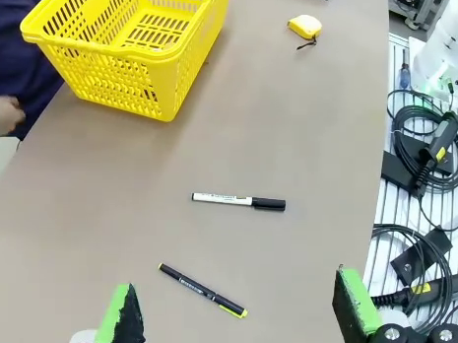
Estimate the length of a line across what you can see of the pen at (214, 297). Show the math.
Actual size ≈ 13.5 cm
Edge pixels: (159, 265), (246, 316)
Size in pixels = √((246 - 159)² + (316 - 265)²) = 101 px
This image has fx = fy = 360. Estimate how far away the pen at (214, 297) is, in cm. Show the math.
Distance from the camera = focal length · actual size / size in pixels = 360 · 13.5 / 101 = 48.1 cm
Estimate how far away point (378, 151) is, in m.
0.57
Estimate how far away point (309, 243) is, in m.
0.49
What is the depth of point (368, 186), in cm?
53.6
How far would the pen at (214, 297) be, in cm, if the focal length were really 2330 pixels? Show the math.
Distance from the camera = focal length · actual size / size in pixels = 2330 · 13.5 / 101 = 311.4 cm
